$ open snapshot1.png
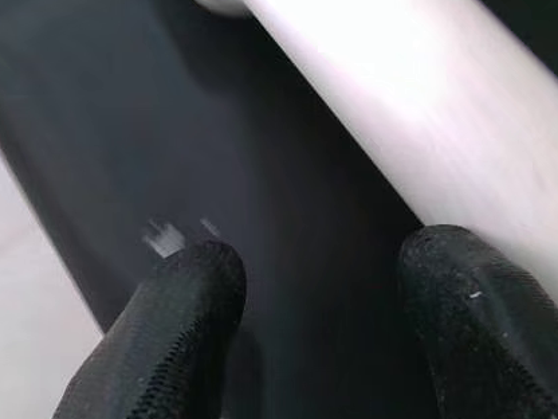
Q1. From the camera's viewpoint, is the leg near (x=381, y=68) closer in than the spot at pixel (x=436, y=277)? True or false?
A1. false

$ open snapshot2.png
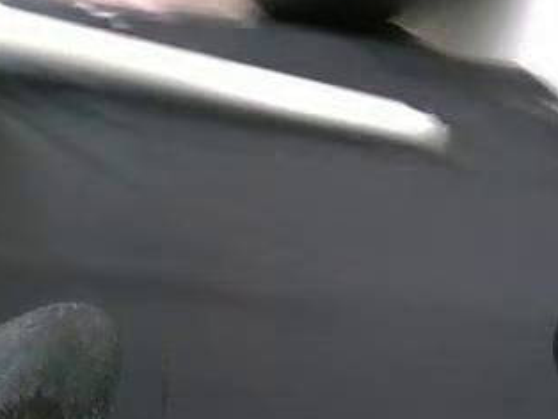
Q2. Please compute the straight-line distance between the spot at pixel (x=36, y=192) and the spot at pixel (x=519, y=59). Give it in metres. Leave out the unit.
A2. 0.624

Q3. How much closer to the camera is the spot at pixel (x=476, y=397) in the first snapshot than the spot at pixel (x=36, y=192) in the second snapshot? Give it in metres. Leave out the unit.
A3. 0.398

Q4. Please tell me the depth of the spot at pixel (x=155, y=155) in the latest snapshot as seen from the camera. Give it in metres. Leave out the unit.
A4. 0.545

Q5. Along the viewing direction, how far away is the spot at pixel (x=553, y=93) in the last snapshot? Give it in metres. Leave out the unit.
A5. 0.824

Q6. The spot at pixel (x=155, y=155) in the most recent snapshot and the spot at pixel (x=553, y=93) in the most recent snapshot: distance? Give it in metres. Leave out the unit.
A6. 0.496

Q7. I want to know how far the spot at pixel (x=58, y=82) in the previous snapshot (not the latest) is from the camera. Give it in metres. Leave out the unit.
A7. 0.160

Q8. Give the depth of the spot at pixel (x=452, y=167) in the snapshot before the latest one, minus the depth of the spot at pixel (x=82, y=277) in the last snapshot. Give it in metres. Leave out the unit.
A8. -0.295

